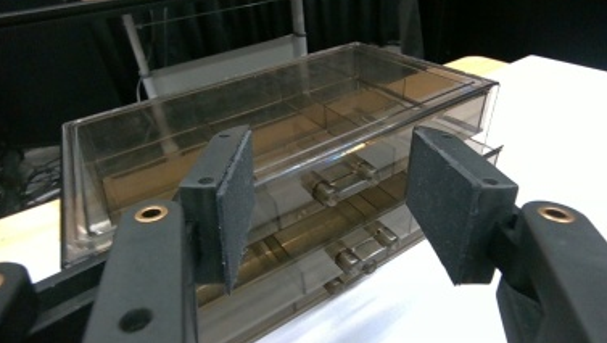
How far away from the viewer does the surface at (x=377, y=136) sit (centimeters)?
Roughly 17.3 cm from the viewpoint.
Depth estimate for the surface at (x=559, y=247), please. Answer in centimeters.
The camera is 6.4 cm from the surface at (x=559, y=247).
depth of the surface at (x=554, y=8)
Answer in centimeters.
Roughly 94.9 cm.
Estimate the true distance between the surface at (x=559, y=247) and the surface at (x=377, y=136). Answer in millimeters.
Approximately 114 mm.
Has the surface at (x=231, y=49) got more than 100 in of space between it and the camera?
No
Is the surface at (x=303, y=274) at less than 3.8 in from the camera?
No
